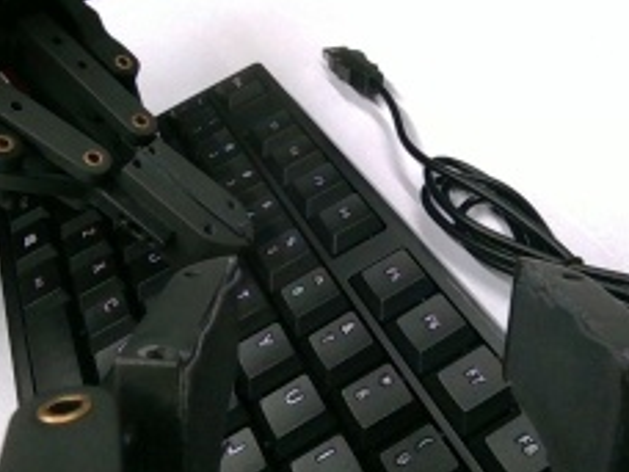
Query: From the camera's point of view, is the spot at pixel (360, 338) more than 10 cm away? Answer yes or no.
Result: yes
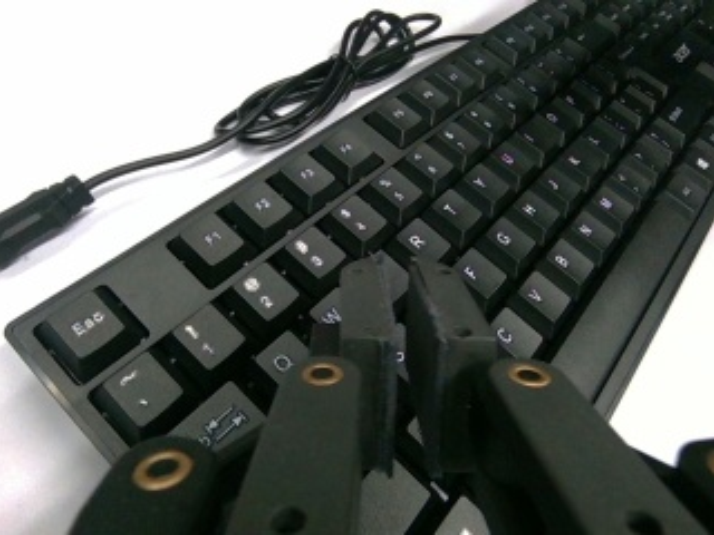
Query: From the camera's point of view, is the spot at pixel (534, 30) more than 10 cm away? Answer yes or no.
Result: yes
